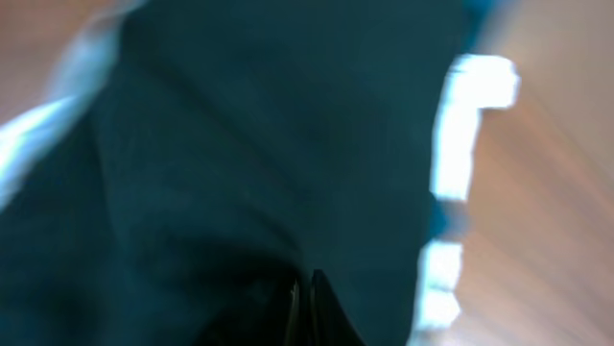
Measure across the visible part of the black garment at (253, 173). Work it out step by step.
True size ~ 33.1 cm
Edges: (31, 173), (428, 173)
Apparent size = 428 - 31 = 397 px
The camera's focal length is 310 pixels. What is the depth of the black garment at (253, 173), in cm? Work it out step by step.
Depth = focal length * true size / apparent size = 310 * 33.1 / 397 = 25.8 cm
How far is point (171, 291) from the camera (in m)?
0.225
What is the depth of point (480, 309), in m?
0.312
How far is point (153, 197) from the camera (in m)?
0.240
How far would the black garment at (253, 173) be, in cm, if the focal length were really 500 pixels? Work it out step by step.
Depth = focal length * true size / apparent size = 500 * 33.1 / 397 = 41.7 cm
